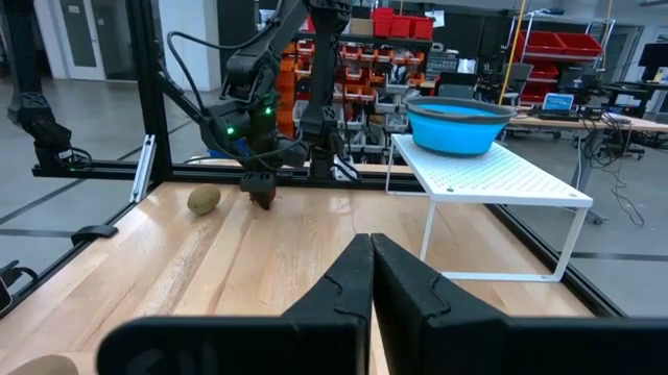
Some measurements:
Which is the more distant of the kiwi at column 205, row 196 and the white perforated stand at column 495, row 178?
The kiwi.
Is the kiwi at column 205, row 196's width bigger than 1 inch? Reply YES or NO.
YES.
